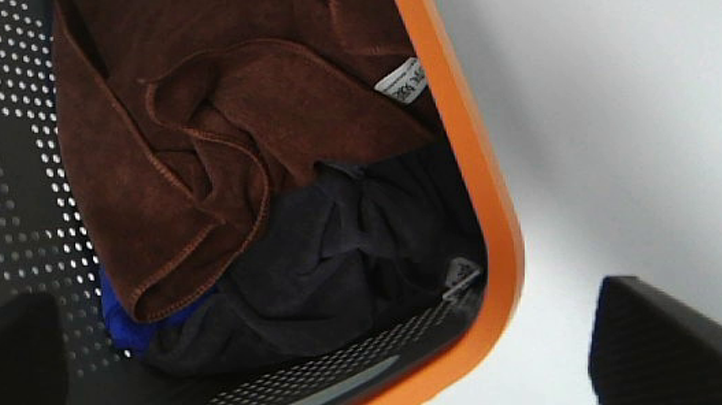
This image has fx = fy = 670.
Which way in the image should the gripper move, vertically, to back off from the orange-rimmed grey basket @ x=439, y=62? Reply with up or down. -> Down
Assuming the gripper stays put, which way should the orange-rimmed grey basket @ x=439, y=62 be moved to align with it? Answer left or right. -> Left
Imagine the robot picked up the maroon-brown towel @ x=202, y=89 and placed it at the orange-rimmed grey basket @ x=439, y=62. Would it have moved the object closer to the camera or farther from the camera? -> Closer
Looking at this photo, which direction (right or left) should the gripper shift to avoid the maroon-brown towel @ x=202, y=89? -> Right
